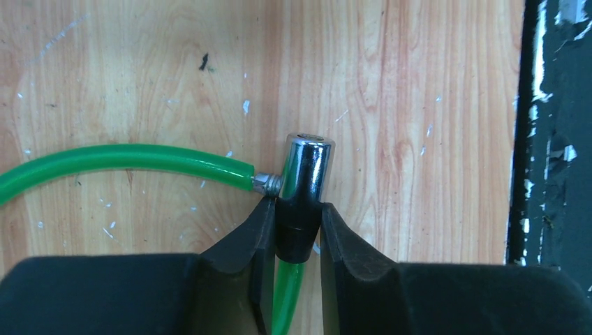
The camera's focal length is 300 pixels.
Distance of the spot at pixel (423, 106) relative to the spot at pixel (348, 239)? I need it in metres.
~0.091 m.
i need the depth for the spot at pixel (451, 229)
I need it in metres.
~0.157 m.
Report the point-to-point distance between the spot at pixel (559, 204) and the spot at pixel (94, 77). I need it in metres.
~0.251 m.
The spot at pixel (348, 239) closer than the spot at pixel (423, 106)? (Y/N)
Y.
Can you estimate how far the spot at pixel (451, 229) is from the spot at pixel (416, 210)? I need it in metres.
~0.021 m.
For this photo, is the spot at pixel (416, 210) or the spot at pixel (295, 230) closer to the camera?
The spot at pixel (295, 230).
What is the depth value of the spot at pixel (94, 77)? I need it in metres.
~0.155 m.
I want to know how far the spot at pixel (559, 204) is from the camera. I need it in metres.
~0.155 m.
